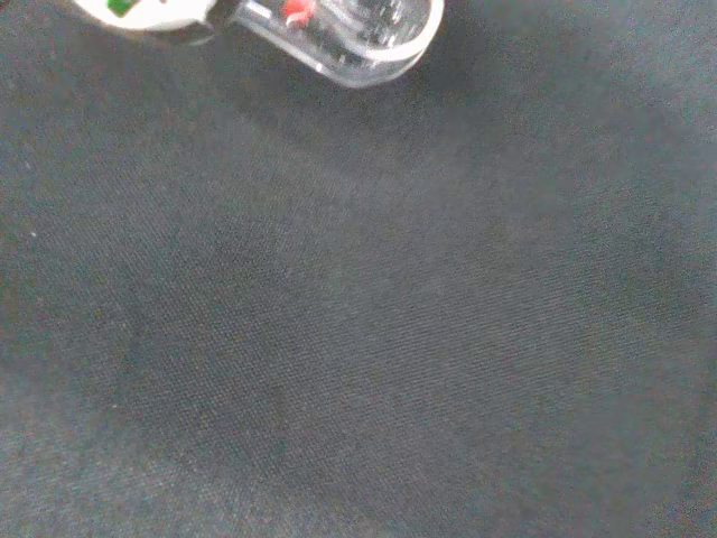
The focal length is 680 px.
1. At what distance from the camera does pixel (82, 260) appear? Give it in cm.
Depth: 14.5 centimeters.
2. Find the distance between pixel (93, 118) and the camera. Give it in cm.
15.5 centimeters.
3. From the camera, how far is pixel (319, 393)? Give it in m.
Around 0.145 meters.
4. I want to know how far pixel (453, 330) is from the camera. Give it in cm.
The depth is 15.3 centimeters.
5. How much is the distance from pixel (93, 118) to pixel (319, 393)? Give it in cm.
They're about 8.0 centimeters apart.
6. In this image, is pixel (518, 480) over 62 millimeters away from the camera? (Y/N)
Y
